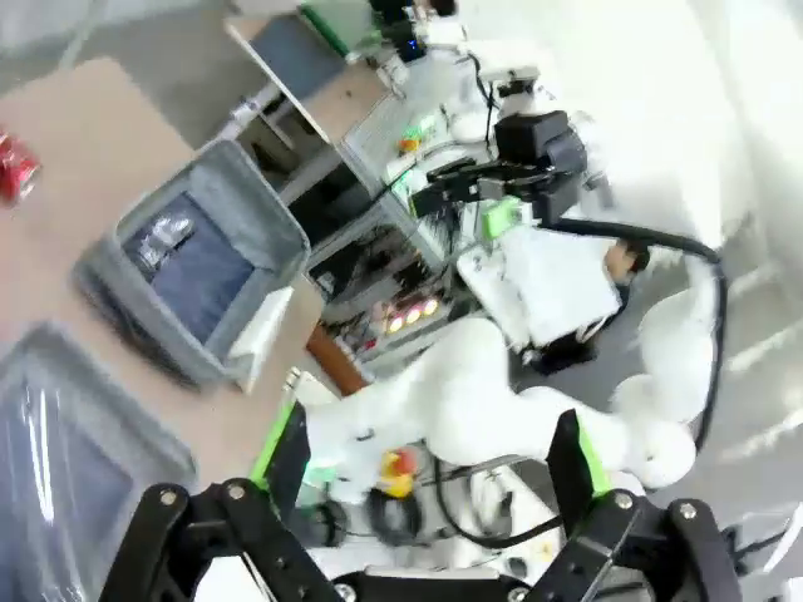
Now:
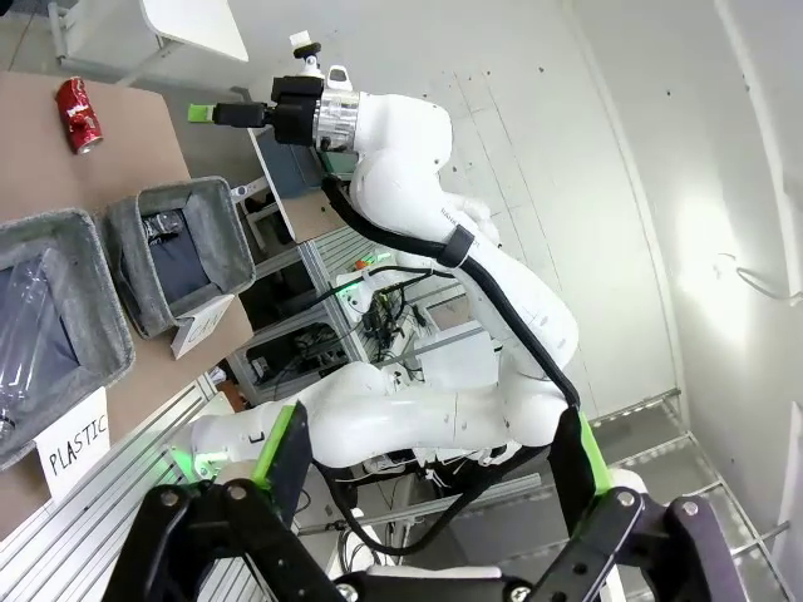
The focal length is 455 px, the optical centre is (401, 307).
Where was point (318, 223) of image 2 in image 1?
[349, 112]
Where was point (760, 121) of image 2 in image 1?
out of view
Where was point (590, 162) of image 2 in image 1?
out of view
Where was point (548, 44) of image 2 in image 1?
out of view
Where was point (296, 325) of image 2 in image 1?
[357, 232]
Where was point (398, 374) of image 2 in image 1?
[477, 259]
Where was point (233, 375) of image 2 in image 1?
hidden
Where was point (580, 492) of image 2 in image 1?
on the gripper
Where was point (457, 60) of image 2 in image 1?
out of view
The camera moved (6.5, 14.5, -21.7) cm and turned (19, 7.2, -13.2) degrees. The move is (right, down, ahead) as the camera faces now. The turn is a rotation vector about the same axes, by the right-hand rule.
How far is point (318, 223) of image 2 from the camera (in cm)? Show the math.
Same point in image 1: (349, 112)
Lens distortion: too large to triangulate
Estimated depth ≈ 201.3 cm
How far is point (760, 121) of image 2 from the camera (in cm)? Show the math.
Same point in image 1: out of view, so can't triangulate
Estimated depth ≈ 139.9 cm
